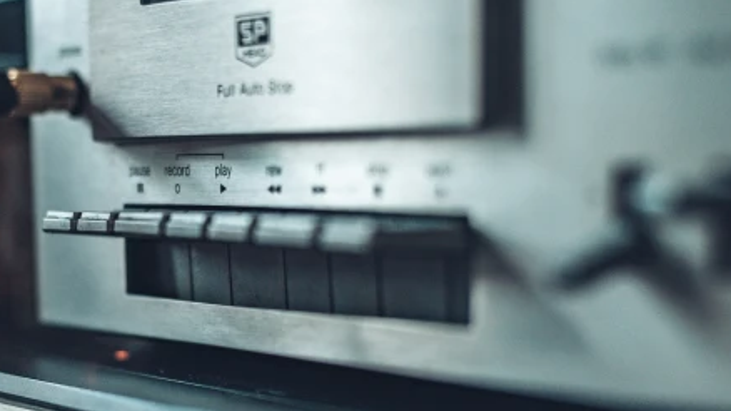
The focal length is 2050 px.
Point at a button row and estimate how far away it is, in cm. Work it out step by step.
Position in the image: (271, 228)
Edges: (44, 221), (468, 238)
Size in pixels = √((468 - 44)² + (238 - 221)²) = 424 px
Physical size ≈ 8.7 cm
Distance = focal length · physical size / size in pixels = 2050 · 8.7 / 424 = 42.1 cm
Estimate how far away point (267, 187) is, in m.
0.44
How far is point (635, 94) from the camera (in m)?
0.38
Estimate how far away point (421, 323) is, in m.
0.41
